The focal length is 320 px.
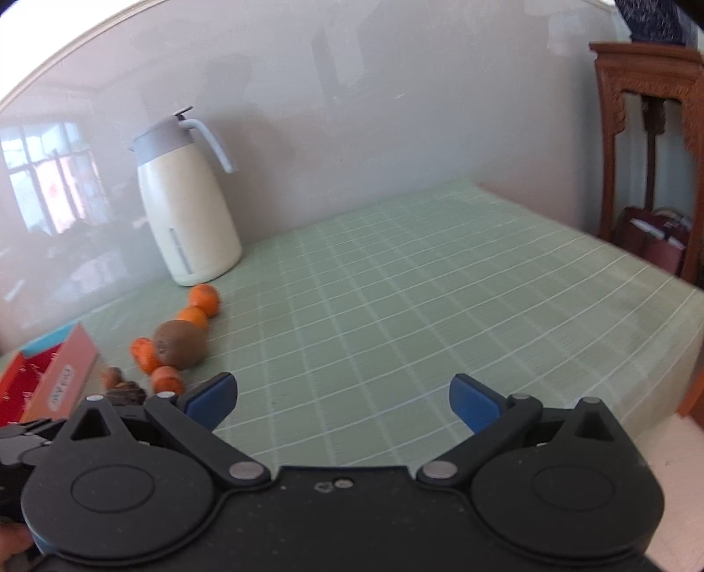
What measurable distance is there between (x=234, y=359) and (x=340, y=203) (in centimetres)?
39.5

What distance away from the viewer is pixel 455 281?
324 mm

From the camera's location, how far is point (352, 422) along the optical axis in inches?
8.33

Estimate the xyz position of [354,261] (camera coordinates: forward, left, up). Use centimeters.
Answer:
(41.9, -1.3, 4.9)

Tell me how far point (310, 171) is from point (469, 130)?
0.344 meters

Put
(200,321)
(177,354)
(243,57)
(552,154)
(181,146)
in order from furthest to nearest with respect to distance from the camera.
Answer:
1. (552,154)
2. (243,57)
3. (181,146)
4. (200,321)
5. (177,354)

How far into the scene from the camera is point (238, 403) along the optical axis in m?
0.251

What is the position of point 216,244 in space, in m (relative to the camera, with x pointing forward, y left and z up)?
(0.465, 0.194, 0.083)

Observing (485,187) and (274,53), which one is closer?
(274,53)

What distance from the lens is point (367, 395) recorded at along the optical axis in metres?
0.229

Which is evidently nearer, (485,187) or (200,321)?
(200,321)

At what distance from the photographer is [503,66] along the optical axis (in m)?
0.524

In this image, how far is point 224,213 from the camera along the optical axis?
0.476 m

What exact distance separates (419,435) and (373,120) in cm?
54.5

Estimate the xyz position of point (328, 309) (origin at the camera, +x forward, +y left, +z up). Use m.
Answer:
(0.339, 0.017, -0.011)

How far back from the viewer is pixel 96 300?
1.832 ft

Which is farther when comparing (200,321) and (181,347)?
(200,321)

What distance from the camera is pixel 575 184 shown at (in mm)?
701

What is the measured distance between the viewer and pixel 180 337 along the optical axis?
10.83 inches

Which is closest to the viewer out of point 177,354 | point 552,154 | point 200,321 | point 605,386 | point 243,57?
point 605,386

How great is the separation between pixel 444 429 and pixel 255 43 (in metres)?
0.619

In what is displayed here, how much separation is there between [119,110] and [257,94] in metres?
0.264

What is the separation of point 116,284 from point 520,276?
699mm
